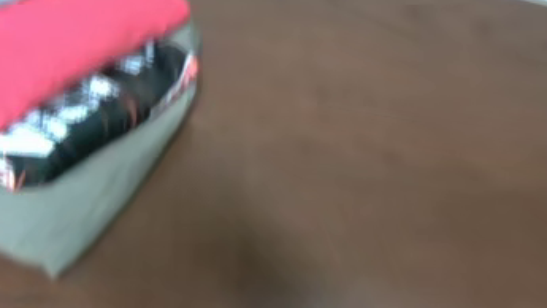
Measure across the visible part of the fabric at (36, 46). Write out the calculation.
Real size ~ 6.9 cm
Edges: (16, 2), (58, 91)
Size in pixels = sqrt((58 - 16)**2 + (91 - 2)**2) = 98 px
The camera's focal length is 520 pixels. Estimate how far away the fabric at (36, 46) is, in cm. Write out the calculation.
Distance from the camera = focal length * real size / size in pixels = 520 * 6.9 / 98 = 36.6 cm
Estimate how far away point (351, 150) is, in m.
0.500
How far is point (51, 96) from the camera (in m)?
0.366
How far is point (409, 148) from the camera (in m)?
0.518
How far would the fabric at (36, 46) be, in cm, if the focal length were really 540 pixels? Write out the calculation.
Distance from the camera = focal length * real size / size in pixels = 540 * 6.9 / 98 = 38.0 cm
